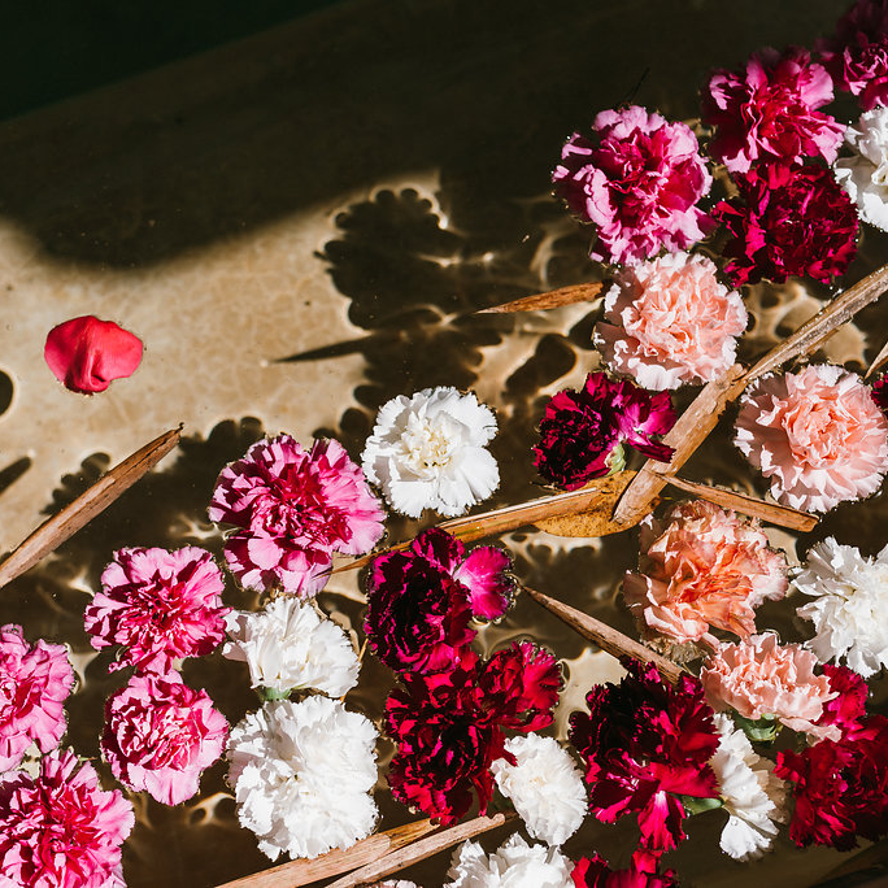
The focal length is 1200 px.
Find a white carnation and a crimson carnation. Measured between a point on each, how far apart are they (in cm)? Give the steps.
White carnation: at (304, 777), depth ≈ 39.9 cm
Crimson carnation: at (647, 752), depth ≈ 39.8 cm
Difference across the image ≈ 11.4 cm
Depth difference = 39.9 − 39.8 = 0.1 cm
Straight-line distance = √(difference across the image² + depth difference²) = √(11.4² + 0.1²) = 11.4 cm
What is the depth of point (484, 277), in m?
0.48
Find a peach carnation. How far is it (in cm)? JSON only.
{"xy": [703, 573], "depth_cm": 41.6}
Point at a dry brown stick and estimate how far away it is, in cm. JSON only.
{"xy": [77, 513], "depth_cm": 44.9}
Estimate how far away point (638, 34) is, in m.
0.49
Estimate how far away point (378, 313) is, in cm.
47.8
